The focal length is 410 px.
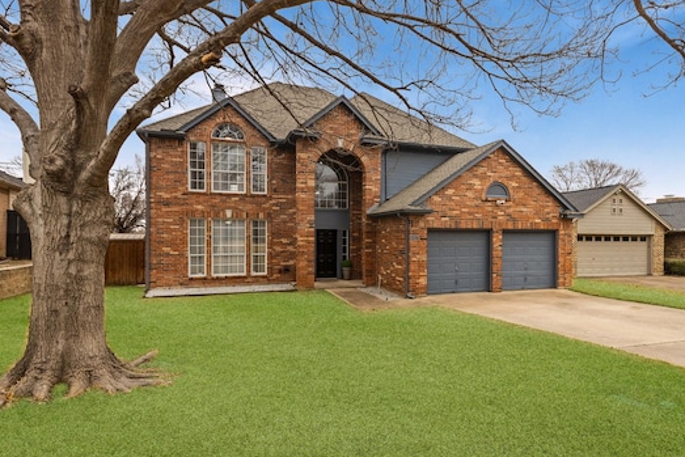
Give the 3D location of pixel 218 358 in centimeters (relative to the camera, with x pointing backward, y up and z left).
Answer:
(-679, -211, 201)

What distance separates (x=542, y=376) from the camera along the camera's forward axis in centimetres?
558

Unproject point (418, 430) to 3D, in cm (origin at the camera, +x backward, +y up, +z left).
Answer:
(-409, -205, -78)

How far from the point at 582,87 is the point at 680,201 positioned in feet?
108

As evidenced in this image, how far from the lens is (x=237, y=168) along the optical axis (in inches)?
621

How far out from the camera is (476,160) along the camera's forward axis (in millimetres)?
14012

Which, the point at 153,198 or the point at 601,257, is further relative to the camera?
the point at 601,257

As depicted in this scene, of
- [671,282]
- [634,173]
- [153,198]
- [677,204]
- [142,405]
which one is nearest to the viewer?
[142,405]

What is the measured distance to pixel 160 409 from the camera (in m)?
4.78

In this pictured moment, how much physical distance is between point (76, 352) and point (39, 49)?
12.9 ft

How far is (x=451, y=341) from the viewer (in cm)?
761

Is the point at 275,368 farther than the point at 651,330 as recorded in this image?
No

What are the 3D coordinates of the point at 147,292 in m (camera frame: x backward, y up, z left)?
(-14.29, -2.18, 6.56)

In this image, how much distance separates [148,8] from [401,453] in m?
5.76

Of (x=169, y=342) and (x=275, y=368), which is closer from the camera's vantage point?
(x=275, y=368)

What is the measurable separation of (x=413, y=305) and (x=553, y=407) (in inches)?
283

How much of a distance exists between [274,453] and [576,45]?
5.96 meters

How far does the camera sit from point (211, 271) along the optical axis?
608 inches

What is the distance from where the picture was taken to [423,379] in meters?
5.59

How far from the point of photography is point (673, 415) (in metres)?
4.26

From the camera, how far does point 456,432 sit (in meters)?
4.01

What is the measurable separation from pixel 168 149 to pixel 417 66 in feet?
36.6

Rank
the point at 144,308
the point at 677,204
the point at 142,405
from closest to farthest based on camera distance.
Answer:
the point at 142,405, the point at 144,308, the point at 677,204
